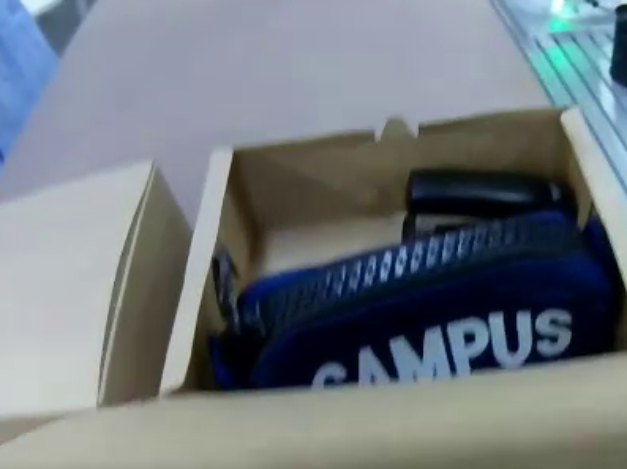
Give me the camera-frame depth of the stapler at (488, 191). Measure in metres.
About 0.353 m
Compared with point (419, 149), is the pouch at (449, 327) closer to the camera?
Yes
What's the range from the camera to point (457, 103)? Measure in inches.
About 19.8 in
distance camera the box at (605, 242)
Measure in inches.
About 10.9 in
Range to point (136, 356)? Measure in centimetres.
About 31.2 cm
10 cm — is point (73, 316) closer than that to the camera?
No
